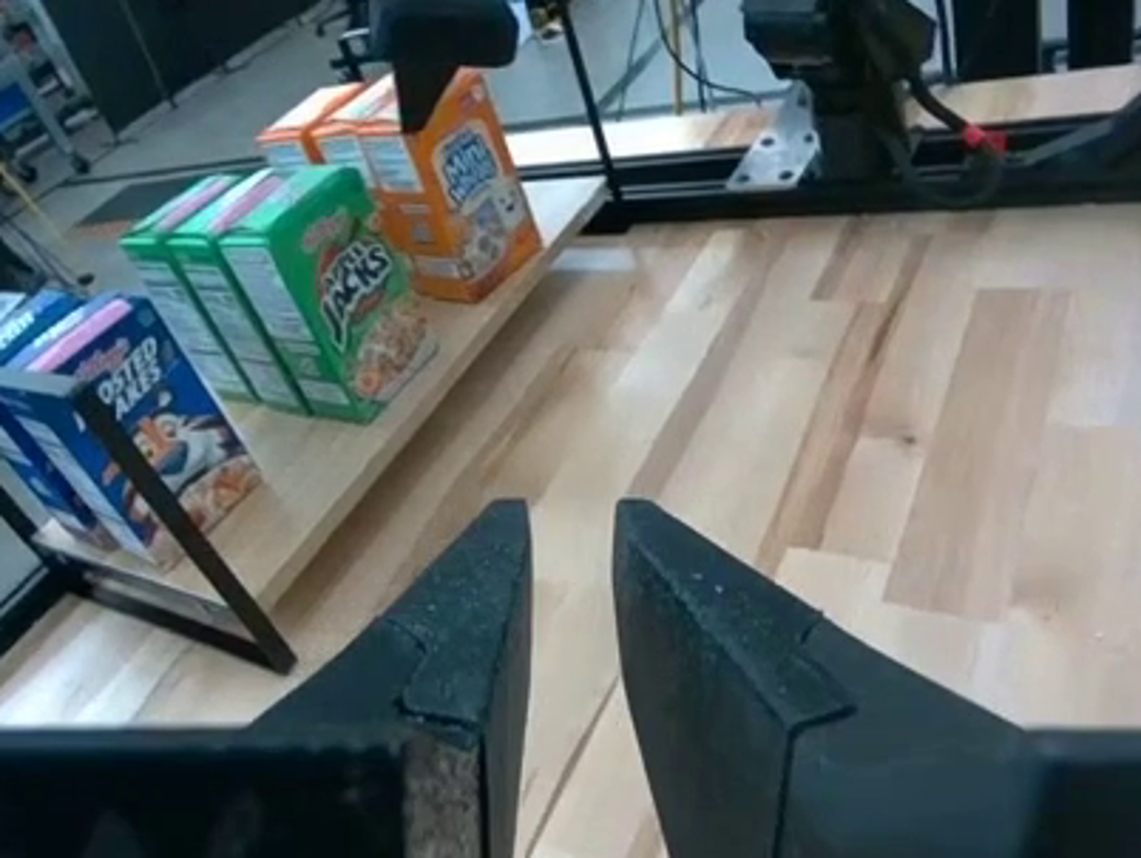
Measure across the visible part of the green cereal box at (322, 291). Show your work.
Actual span ~ 8.0 cm
Edge pixels: (264, 324), (393, 252)
Span in pixels = sqrt((393 - 264)**2 + (324 - 252)**2) = 148 px
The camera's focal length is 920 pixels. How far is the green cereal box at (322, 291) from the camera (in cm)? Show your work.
Depth = focal length * actual span / span in pixels = 920 * 8.0 / 148 = 49.7 cm
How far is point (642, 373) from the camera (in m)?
0.537
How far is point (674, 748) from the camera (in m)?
0.081
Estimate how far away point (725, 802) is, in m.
0.069
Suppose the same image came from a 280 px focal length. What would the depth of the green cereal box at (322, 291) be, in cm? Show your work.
Depth = focal length * actual span / span in pixels = 280 * 8.0 / 148 = 15.1 cm
